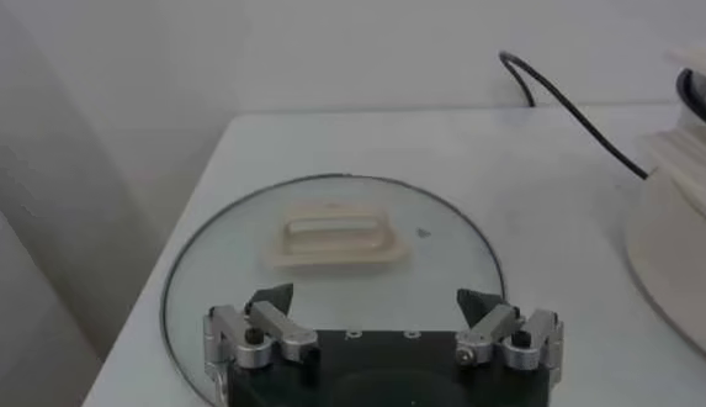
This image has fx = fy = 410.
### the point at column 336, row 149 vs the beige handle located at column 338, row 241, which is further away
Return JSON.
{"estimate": "point at column 336, row 149"}

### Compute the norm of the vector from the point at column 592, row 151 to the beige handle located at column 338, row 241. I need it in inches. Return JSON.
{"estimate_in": 14.2}

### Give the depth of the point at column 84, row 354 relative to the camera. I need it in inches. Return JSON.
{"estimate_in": 27.3}

